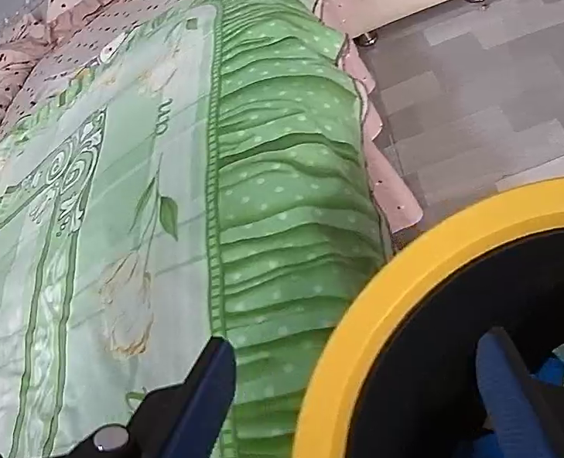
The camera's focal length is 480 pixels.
depth of the surface at x=118, y=286
Reply in plain English. The surface at x=118, y=286 appears at a camera distance of 41.8 centimeters.
depth of the surface at x=114, y=218
Reply in plain English. The surface at x=114, y=218 appears at a camera distance of 49.1 centimeters.
depth of the surface at x=52, y=79
Reply in plain English. The surface at x=52, y=79 appears at a camera distance of 119.5 centimeters.
